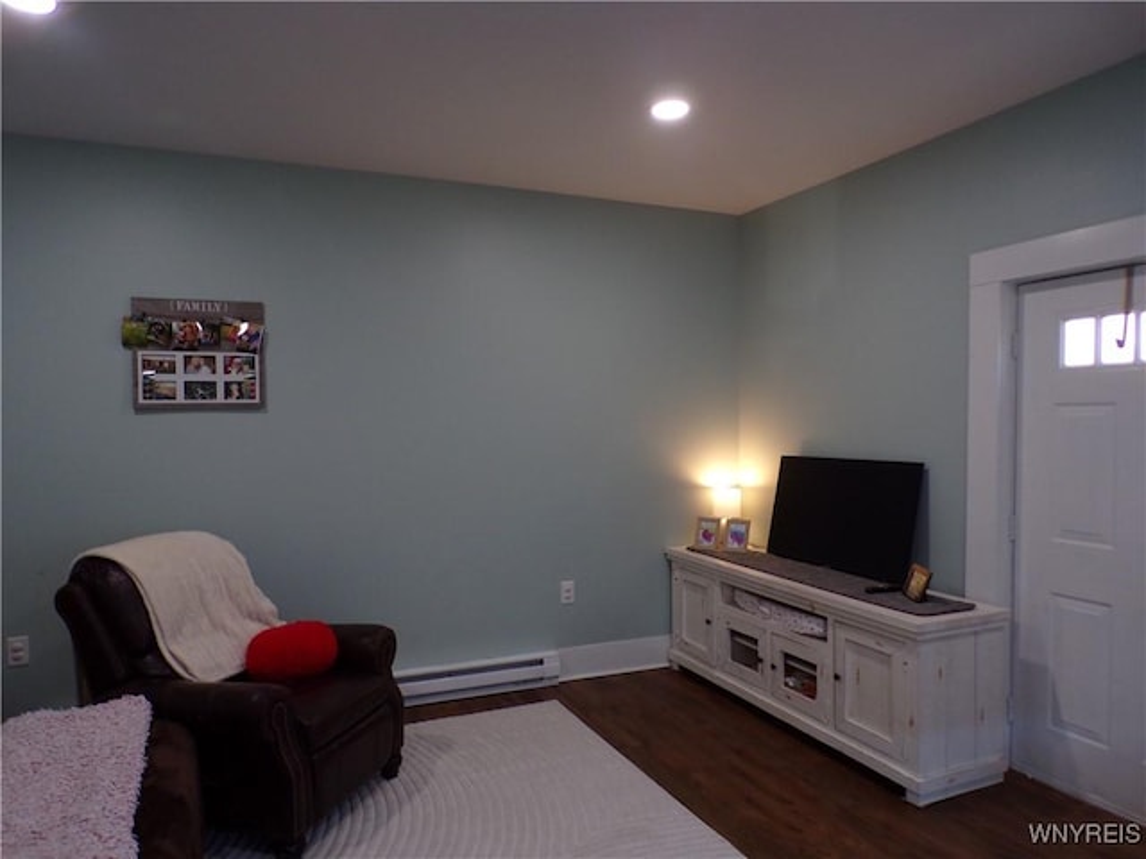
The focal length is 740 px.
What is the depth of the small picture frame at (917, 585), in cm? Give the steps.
Edges: (923, 565), (911, 600)
Physical span ≈ 14.3 cm
Span in pixels = sqrt((923 - 911)^2 + (600 - 565)^2) = 37 px
Depth = focal length * physical span / span in pixels = 740 * 14.3 / 37 = 286.0 cm
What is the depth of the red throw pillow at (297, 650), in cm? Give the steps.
Edges: (245, 657), (338, 643)
Physical span ≈ 33.4 cm
Span in pixels = sqrt((338 - 245)^2 + (657 - 643)^2) = 94 px
Depth = focal length * physical span / span in pixels = 740 * 33.4 / 94 = 262.9 cm
